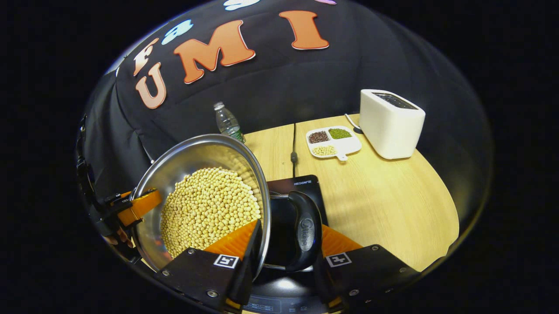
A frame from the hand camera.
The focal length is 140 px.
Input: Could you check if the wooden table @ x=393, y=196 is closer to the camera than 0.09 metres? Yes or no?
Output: no
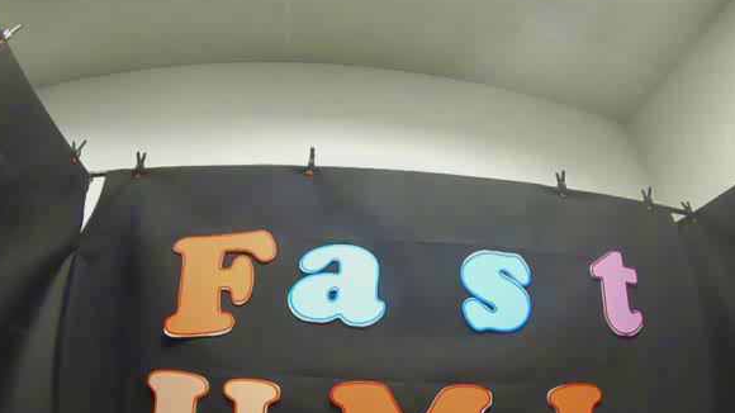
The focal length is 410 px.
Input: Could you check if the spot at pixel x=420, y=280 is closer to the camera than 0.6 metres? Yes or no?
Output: no
